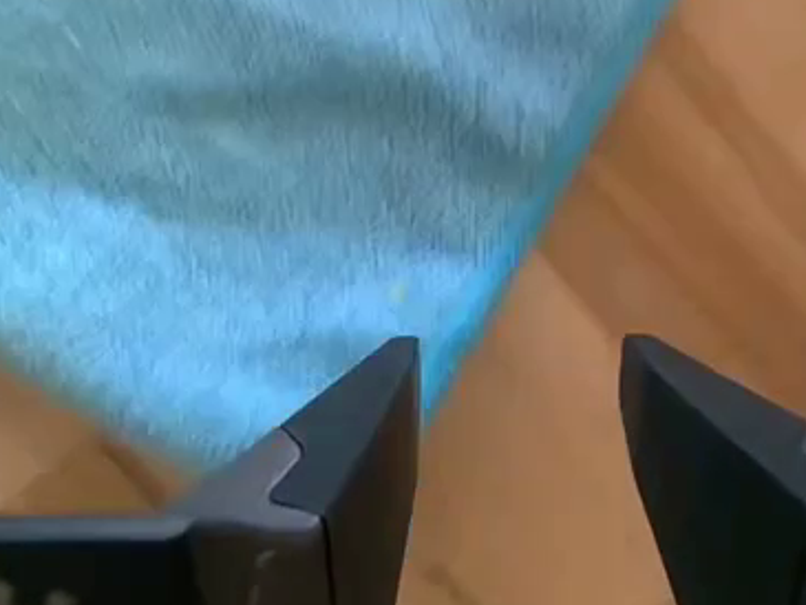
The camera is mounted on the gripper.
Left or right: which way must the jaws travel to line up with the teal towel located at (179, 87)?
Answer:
left
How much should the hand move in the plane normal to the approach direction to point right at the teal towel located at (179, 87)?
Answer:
left 0.069 m, then up 0.034 m
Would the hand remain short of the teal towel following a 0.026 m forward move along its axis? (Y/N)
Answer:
Y
